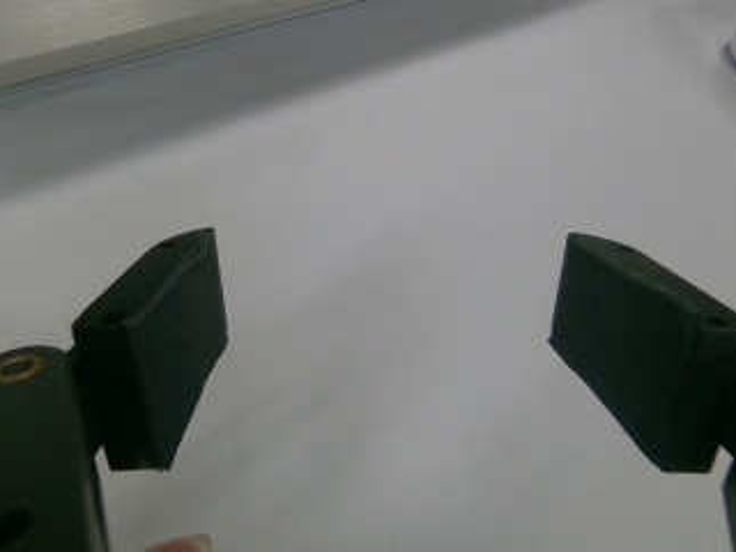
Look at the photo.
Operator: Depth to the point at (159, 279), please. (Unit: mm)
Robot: ~83 mm
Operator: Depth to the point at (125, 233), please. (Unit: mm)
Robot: ~163 mm
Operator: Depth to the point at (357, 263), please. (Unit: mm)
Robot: ~181 mm
